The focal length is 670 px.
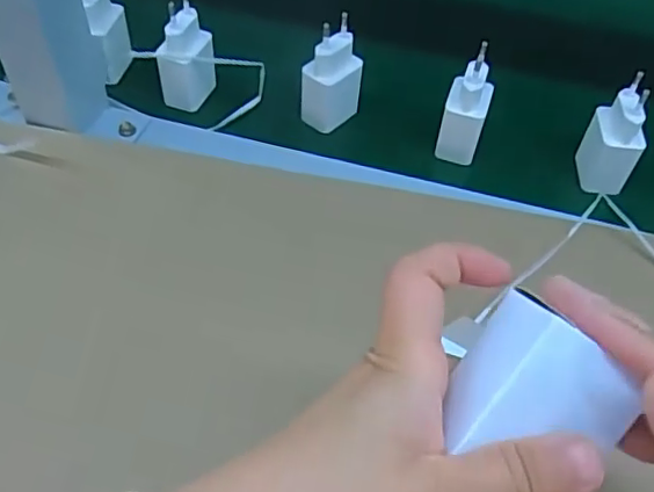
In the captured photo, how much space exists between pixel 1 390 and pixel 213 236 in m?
0.167

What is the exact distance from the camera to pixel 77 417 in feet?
1.265

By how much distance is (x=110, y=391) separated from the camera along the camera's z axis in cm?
40.4

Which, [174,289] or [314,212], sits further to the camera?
[314,212]

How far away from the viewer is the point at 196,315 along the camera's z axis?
1.480ft

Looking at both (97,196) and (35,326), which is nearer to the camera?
(35,326)

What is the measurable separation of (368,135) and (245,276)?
23.5 centimetres

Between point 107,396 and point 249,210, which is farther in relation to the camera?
point 249,210

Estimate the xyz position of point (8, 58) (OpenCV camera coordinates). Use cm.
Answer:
(-19.0, -11.2, 39.6)

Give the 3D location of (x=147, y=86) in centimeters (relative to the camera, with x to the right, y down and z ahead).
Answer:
(-14.2, -12.6, 52.7)

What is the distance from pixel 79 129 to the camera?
432 millimetres

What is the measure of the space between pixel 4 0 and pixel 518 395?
0.337 meters

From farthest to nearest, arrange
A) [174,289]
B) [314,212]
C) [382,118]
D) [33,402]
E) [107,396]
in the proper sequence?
1. [382,118]
2. [314,212]
3. [174,289]
4. [107,396]
5. [33,402]

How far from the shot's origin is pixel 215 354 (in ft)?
1.492

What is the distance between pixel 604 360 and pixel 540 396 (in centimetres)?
2.0

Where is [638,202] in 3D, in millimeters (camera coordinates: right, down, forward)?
(362, -51, 773)

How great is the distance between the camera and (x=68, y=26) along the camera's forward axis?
1.299 ft

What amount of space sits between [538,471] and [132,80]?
0.439 m

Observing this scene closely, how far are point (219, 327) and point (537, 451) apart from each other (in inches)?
11.94

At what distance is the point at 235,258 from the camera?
18.56 inches

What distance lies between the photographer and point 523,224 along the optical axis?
499 mm

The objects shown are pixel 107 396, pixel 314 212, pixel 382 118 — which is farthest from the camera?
pixel 382 118

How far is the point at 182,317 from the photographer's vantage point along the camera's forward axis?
1.460 ft
